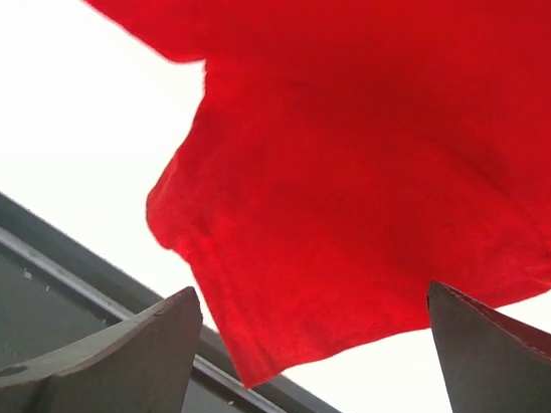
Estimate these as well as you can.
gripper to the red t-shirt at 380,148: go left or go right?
right
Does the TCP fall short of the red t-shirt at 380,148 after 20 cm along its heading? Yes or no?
no
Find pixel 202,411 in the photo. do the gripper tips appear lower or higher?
higher
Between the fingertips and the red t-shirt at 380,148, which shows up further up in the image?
the red t-shirt at 380,148
